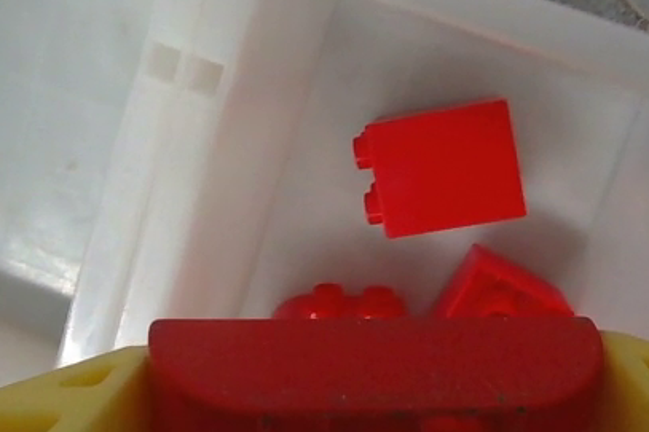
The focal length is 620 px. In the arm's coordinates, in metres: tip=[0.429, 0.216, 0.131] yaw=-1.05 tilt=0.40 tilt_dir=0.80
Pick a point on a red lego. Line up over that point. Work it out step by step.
Red lego: pixel (444, 163)
Where the gripper would land: (372, 375)
Error right in the picture ≈ 0.011 m
Error up in the picture ≈ 0.025 m
Picture right, in the arm's axes = (cos(yaw), sin(yaw)) = (cos(-1.05), sin(-1.05)) = (0.498, -0.867)
Picture up, in the arm's axes = (-sin(yaw), cos(yaw)) = (0.867, 0.498)
Move = error right × picture right + error up × picture up = 0.011 × (0.498, -0.867) + 0.025 × (0.867, 0.498) = (0.027, 0.003) m
Goal = tip + move = (0.429, 0.216) + (0.027, 0.003) = (0.456, 0.219) m
Length of the move = √(0.027² + 0.003²) = 0.027 m
Lined up to begin with (within 0.02 m)? 0.027 ≥ 0.02, so no
